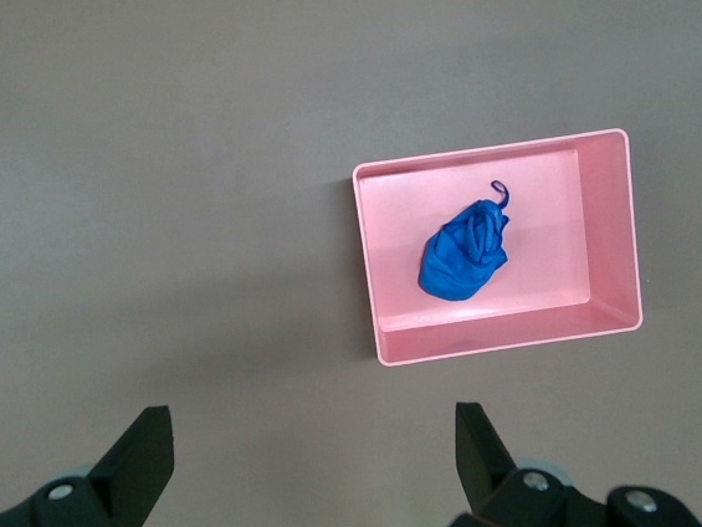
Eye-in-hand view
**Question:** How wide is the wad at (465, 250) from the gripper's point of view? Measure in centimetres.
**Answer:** 8.7cm

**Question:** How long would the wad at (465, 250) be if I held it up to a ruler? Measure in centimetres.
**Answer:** 14.4cm

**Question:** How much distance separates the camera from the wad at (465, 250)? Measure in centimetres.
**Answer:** 63.1cm

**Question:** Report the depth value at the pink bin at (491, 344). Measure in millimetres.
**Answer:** 587mm

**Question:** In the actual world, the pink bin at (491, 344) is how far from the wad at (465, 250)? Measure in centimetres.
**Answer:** 12.5cm

